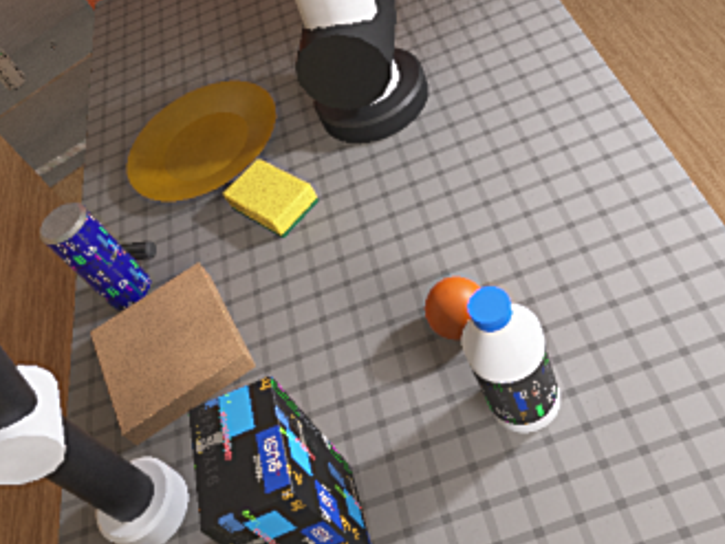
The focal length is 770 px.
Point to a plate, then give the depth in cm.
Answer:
[201,142], 99.5 cm

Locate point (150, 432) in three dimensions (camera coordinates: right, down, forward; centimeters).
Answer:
(-20.3, 15.4, 75.5)

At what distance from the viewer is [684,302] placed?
656mm

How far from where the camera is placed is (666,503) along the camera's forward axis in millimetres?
573

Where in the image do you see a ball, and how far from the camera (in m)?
(450, 307), 0.666 m

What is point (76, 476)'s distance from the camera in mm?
601

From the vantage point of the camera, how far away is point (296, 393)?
733 mm

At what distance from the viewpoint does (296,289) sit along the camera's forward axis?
2.641 ft

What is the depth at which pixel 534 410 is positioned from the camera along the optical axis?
1.999 feet

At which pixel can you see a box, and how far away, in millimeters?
[168,353], 776 millimeters

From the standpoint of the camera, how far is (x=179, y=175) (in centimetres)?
97.0

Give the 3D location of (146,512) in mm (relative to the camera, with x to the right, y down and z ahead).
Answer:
(-183, 203, 672)

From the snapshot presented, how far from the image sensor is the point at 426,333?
2.371ft

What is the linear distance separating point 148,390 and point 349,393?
0.655 ft
